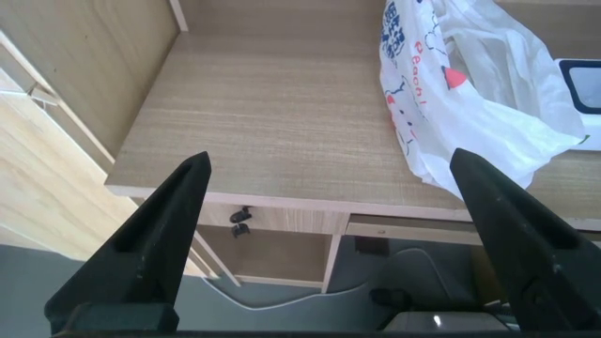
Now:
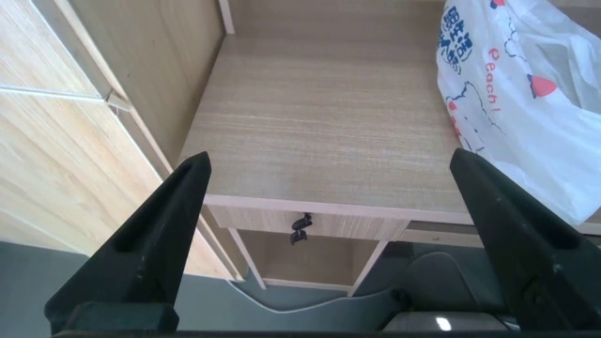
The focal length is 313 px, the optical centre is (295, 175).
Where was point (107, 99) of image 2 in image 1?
[30, 93]
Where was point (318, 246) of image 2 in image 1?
[291, 243]
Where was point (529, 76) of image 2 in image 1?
[443, 68]
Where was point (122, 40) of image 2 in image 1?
[44, 35]
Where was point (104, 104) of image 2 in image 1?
[28, 98]
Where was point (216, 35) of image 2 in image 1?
[169, 32]
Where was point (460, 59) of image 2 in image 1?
[395, 53]
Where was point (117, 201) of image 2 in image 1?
[71, 196]
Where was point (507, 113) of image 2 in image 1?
[431, 105]
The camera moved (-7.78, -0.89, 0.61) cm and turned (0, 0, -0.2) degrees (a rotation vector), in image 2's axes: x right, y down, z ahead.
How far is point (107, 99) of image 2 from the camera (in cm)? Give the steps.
In image 1: (30, 93)
Lens distortion: small
Without the rotation = (30, 93) rotated by (0, 0, 0.2) degrees = (30, 92)
Disparity in x = 30 − 107 = -77 px
Pixels from centre = 30 − 295 = -265 px
Depth = (focal length × move right − pixels from centre × move ahead) / disparity = (313 × (-7.78) − (-265) × 0.61) / (-77) = (-2435.14 − (-161.65)) / (-77) = -2273.49 / (-77) = 29.5 cm
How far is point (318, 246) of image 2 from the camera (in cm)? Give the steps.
In image 1: (291, 243)
Lens distortion: small
Without the rotation = (291, 243) rotated by (0, 0, 0.2) degrees = (291, 243)
Disparity in x = 291 − 318 = -27 px
Pixels from centre = 291 − 295 = -4 px
Depth = (focal length × move right − pixels from centre × move ahead) / disparity = (313 × (-7.78) − (-4) × 0.61) / (-27) = (-2435.14 − (-2.44)) / (-27) = -2432.7 / (-27) = 90.1 cm
